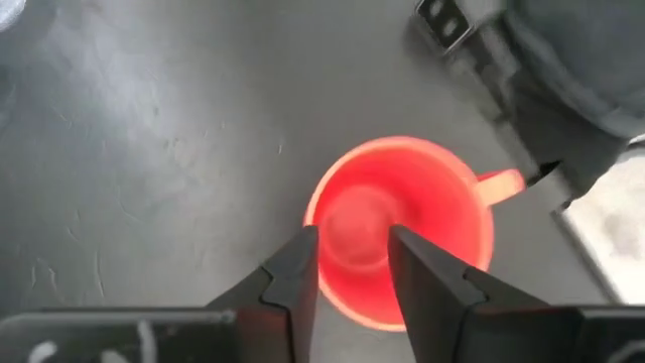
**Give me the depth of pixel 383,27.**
I'd estimate 270 mm.

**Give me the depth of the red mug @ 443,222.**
I'd estimate 188 mm.

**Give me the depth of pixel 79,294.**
I'd estimate 215 mm.

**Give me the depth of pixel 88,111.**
I'd estimate 232 mm.

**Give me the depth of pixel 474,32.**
I'd estimate 234 mm.

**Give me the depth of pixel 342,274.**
I'd estimate 222 mm.

